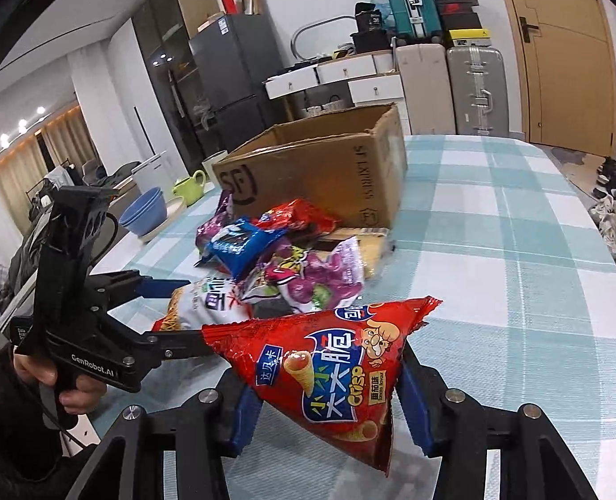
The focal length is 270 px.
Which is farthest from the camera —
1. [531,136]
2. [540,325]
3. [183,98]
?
[183,98]

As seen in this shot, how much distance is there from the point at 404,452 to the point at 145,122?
439.5 centimetres

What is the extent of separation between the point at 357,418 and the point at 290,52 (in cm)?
336.8

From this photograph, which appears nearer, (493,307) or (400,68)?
(493,307)

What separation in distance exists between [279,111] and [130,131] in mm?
2540

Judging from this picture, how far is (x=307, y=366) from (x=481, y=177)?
17.09 inches

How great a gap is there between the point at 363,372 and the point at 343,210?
25.0 cm

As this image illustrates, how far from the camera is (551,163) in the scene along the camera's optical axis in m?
0.359

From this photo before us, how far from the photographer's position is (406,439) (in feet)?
0.431

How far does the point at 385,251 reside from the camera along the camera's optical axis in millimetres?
280

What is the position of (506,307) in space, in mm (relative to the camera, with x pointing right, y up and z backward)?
(165, -45, -180)

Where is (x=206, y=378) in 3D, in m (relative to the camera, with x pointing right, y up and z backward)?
(-0.097, -0.116, -0.220)

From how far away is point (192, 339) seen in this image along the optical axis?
0.160 meters

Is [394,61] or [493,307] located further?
[394,61]

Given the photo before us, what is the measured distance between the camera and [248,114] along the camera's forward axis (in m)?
2.598

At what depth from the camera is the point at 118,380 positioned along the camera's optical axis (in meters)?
0.107

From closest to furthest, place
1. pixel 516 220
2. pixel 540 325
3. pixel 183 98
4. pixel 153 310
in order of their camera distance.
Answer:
1. pixel 540 325
2. pixel 516 220
3. pixel 153 310
4. pixel 183 98

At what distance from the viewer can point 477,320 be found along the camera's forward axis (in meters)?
0.183

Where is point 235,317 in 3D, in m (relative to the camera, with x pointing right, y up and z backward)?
(-0.059, -0.053, -0.209)

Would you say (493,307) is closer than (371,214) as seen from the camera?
Yes

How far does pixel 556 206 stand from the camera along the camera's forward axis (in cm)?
25.9

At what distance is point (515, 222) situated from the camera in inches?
10.23

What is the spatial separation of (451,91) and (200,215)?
1874 mm
